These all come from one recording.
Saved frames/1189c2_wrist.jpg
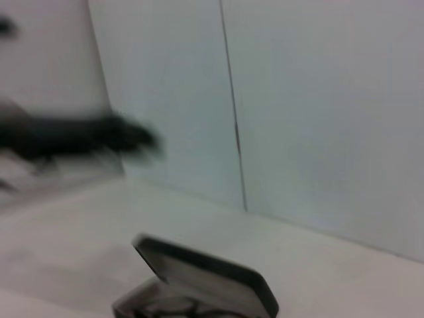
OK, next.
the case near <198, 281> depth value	15.9 inches
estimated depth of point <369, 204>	19.2 inches
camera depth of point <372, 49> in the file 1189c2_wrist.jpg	17.1 inches
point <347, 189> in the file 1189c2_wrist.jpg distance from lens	19.9 inches
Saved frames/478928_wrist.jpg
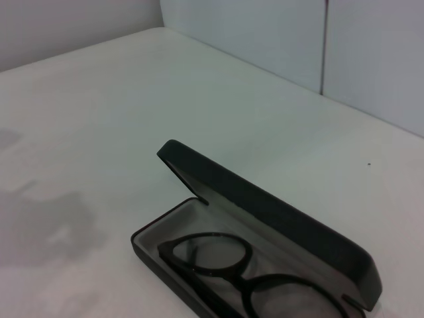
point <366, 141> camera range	15.7 inches
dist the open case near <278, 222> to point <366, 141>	8.6 inches
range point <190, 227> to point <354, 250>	5.6 inches
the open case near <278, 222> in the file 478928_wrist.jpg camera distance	8.6 inches
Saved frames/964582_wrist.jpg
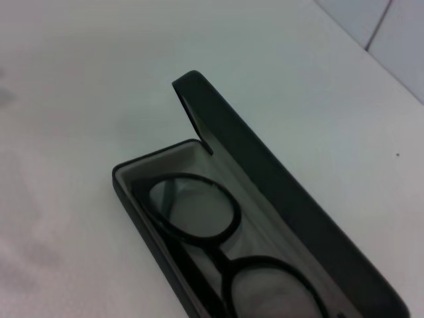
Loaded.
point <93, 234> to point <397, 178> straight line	8.8 inches
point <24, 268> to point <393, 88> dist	13.1 inches
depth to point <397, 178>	12.1 inches
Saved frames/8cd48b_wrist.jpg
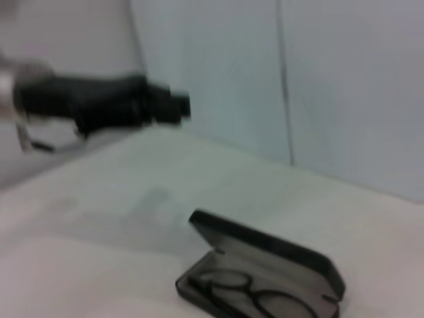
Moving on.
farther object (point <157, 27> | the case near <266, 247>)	Point <157, 27>
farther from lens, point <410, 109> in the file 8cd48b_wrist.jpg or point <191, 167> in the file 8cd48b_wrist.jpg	Point <191, 167> in the file 8cd48b_wrist.jpg
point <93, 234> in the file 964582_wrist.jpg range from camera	9.0 inches
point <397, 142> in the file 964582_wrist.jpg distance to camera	13.0 inches
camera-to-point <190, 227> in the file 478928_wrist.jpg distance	12.2 inches
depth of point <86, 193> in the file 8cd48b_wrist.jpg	26.3 inches
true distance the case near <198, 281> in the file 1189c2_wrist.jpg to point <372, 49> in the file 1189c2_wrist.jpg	12.0 inches
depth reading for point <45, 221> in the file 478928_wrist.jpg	13.3 inches
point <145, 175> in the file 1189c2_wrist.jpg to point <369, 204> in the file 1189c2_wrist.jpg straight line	19.6 inches
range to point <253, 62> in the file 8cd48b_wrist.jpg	24.1 inches
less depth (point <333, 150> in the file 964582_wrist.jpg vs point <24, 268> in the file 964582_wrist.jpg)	Point <24, 268> in the file 964582_wrist.jpg
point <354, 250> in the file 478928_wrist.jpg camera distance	7.9 inches
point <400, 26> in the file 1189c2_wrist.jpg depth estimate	16.0 inches
